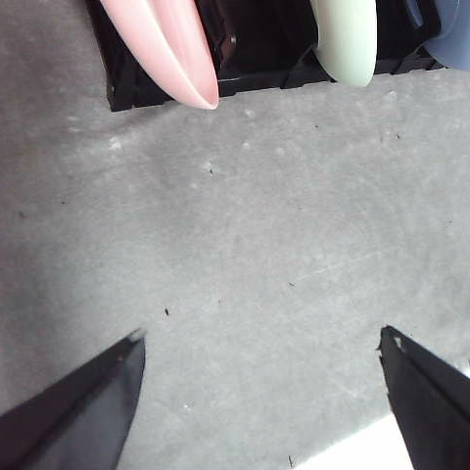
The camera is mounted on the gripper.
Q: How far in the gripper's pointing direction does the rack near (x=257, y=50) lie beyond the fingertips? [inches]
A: 13.0
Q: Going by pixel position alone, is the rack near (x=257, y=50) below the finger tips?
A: no
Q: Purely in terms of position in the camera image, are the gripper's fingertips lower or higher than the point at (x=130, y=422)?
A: higher
